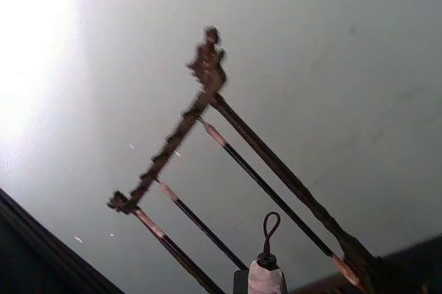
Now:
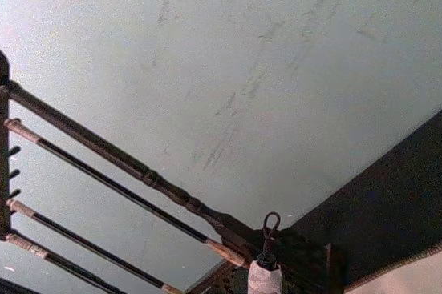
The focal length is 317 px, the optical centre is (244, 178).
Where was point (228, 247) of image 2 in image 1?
[348, 266]
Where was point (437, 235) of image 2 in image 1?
out of view
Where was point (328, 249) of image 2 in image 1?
[424, 290]
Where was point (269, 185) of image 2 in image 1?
[359, 220]
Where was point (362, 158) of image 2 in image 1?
out of view
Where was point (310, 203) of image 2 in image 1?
[394, 246]
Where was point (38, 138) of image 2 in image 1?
[226, 144]
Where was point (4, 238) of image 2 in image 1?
[128, 213]
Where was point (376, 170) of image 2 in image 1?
out of view
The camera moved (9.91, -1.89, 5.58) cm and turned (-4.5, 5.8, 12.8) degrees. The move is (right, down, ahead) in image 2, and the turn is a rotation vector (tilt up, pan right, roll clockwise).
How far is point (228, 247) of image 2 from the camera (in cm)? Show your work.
Match in image 1: (348, 266)
Lens distortion: small
Corrected for the turn = (348, 266) rotated by (4.5, -5.8, -12.8) degrees = (326, 217)
Shift in x = 326 − 228 = 98 px
Pixels from centre = 326 − 244 = 82 px
Depth = (focal length × move right − pixels from centre × move ahead) / shift = (317 × 9.91 − 82 × 5.58) / 98 = (3141.47 − 457.56) / 98 = 2683.91 / 98 = 27.4 cm
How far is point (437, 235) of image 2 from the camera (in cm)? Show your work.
Match in image 1: out of view, so can't triangulate
Depth by eye ≈ 23.5 cm
